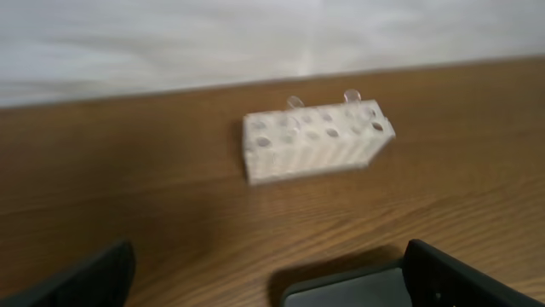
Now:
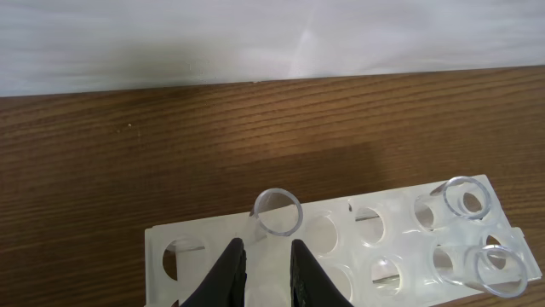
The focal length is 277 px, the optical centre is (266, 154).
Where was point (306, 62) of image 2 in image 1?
[310, 69]
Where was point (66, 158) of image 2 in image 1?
[194, 121]
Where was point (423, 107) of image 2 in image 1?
[380, 91]
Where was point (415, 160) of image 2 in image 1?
hidden
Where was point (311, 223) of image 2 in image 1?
[317, 122]
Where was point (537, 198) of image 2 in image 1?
[446, 135]
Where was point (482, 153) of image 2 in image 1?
[415, 114]
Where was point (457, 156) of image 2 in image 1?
[400, 116]
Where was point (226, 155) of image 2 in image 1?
hidden
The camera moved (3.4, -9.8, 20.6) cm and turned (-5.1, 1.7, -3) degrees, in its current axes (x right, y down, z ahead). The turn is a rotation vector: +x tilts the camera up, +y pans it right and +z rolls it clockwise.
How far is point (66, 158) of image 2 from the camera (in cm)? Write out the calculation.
In image 1: (194, 121)
Lens distortion: small
Without the rotation = (194, 121) rotated by (5.1, -1.7, 3) degrees = (186, 91)
Disparity in x = 186 - 66 = 120 px
Pixels from centre = 186 - 266 = -80 px
Depth = (focal length × move right - pixels from centre × move ahead) / disparity = (277 × 3.4 - (-80) × 20.6) / 120 = (941.8 - (-1648)) / 120 = 2589.8 / 120 = 21.6 cm
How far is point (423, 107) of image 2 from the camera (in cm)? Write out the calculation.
In image 1: (380, 91)
Lens distortion: small
Without the rotation = (380, 91) rotated by (5.1, -1.7, 3) degrees = (377, 71)
Disparity in x = 377 - 423 = -46 px
Pixels from centre = 377 - 266 = 111 px
Depth = (focal length × move right - pixels from centre × move ahead) / disparity = (277 × 3.4 - 111 × 20.6) / (-46) = (941.8 - 2286.6) / (-46) = -1344.8 / (-46) = 29.2 cm
